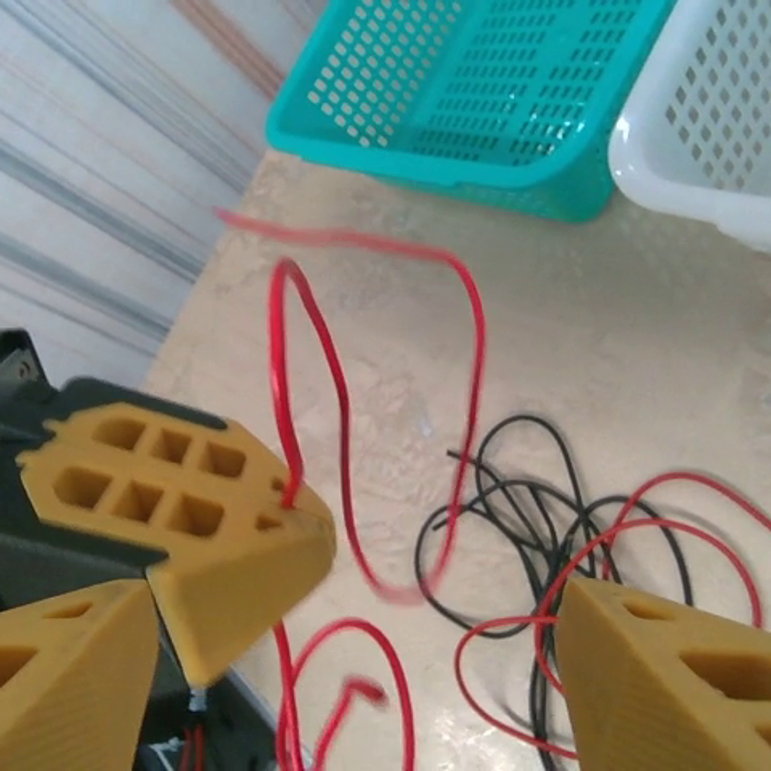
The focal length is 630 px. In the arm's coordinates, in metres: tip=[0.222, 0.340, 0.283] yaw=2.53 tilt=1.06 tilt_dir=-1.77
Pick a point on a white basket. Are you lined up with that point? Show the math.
White basket: at (744, 132)
Where the gripper would land, going straight down: (699, 667)
Gap right in the image ≈ 0.083 m
Gap up in the image ≈ 0.245 m
Image right, in the arm's axes = (cos(yaw), sin(yaw)) = (cos(2.53), sin(2.53)) = (-0.819, 0.574)
Image up, in the arm's axes = (-sin(yaw), cos(yaw)) = (-0.574, -0.819)
Move = gap right × image right + gap up × image up = 0.083 × (-0.819, 0.574) + 0.245 × (-0.574, -0.819) = (-0.209, -0.153) m
Target = tip + move = (0.222, 0.340) + (-0.209, -0.153) = (0.013, 0.187) m
Distance to move = √((-0.209)² + (-0.153)²) = 0.259 m
Lined up (within 0.02 m)? 0.259 ≥ 0.02, so no
